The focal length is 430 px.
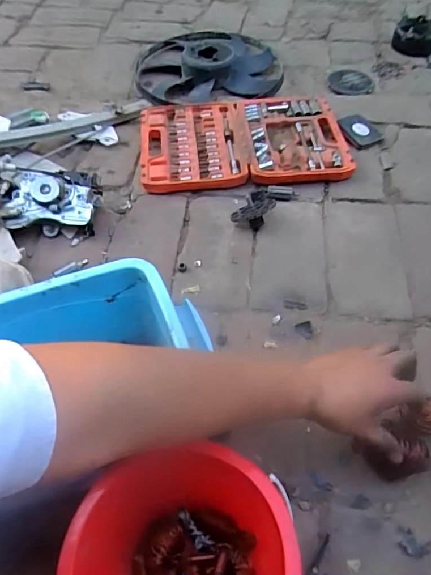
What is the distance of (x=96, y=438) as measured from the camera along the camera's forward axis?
0.800ft

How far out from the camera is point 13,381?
20.6 cm

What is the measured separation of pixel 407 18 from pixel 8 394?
1.20 m

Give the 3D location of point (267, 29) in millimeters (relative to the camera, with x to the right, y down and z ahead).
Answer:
(134, -670, 1113)

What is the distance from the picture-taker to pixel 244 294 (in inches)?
25.40

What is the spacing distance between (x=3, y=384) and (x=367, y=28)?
4.208ft

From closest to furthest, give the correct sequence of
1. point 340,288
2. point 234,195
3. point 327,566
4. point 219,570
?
point 219,570 < point 327,566 < point 340,288 < point 234,195

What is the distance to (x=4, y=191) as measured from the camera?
0.72 m

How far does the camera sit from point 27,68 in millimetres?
1084

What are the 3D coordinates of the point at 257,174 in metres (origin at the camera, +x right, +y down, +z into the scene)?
(0.076, -0.202, 0.767)

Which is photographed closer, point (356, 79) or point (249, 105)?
point (249, 105)

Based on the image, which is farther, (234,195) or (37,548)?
(234,195)

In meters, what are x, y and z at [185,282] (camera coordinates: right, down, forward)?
(-0.046, -0.008, 0.663)

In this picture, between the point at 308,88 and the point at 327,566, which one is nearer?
the point at 327,566

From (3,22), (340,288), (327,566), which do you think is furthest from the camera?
(3,22)

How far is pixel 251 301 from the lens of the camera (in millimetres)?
636

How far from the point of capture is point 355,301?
625 millimetres

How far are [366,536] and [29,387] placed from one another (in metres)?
0.41

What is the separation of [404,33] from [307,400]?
0.99 meters

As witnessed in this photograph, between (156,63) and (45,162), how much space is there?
1.331 feet

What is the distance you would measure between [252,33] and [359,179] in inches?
22.99

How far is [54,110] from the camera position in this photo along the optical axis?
0.96 metres

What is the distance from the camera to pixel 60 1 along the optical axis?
4.102 ft
